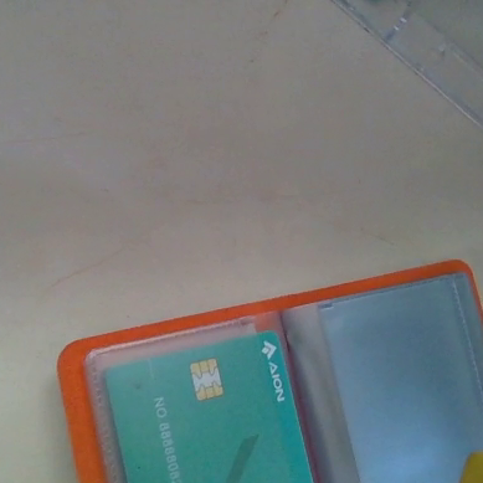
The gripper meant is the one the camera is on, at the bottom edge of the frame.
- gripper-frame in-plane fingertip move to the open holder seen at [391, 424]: Right 5.8 centimeters / down 3.3 centimeters
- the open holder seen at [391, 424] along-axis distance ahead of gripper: 5.6 centimeters
